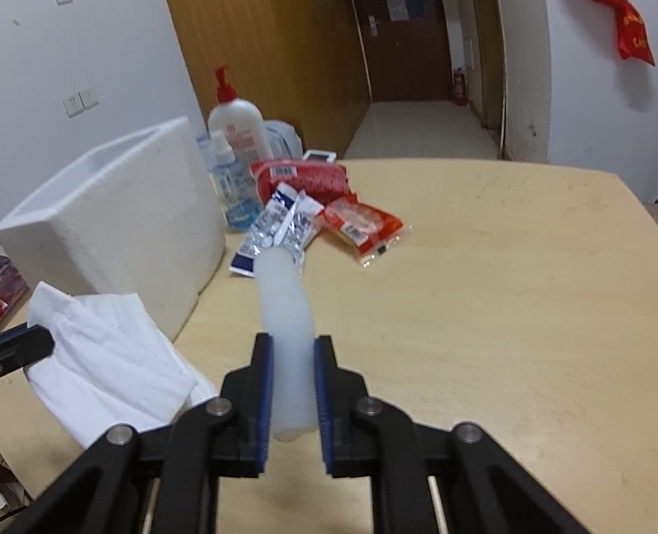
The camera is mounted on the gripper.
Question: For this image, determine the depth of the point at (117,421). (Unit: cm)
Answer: Around 11.2 cm

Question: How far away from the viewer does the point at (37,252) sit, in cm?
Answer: Around 17.9 cm

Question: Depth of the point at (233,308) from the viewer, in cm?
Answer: Around 29.6 cm

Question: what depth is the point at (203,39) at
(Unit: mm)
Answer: Around 1343 mm

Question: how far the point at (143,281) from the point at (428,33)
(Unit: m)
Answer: Around 4.056 m

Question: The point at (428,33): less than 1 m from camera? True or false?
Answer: False

